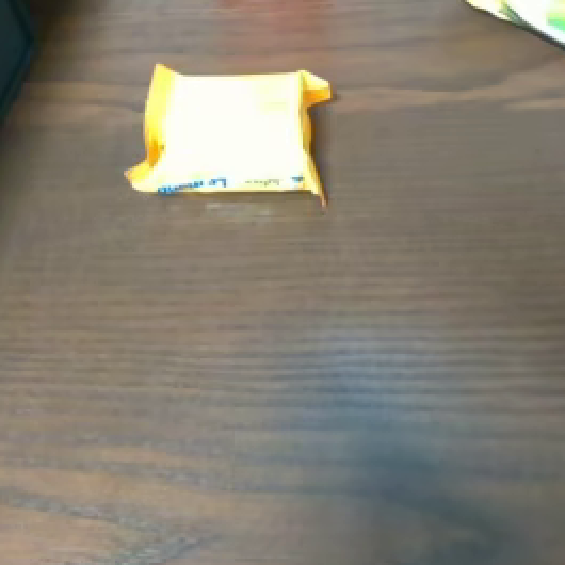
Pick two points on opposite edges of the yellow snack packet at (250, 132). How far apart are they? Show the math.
True span: about 6.7 cm
Edge pixels: (146, 127), (310, 136)
Apparent span = sqrt((310 - 146)^2 + (136 - 127)^2) = 164 px
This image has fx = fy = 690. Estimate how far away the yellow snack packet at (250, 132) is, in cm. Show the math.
Distance from the camera = focal length * true span / apparent span = 690 * 6.7 / 164 = 28.2 cm
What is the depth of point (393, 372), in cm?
23.0
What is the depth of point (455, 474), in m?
0.21
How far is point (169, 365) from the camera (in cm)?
23.9
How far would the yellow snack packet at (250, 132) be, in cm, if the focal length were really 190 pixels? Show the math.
Distance from the camera = focal length * true span / apparent span = 190 * 6.7 / 164 = 7.8 cm
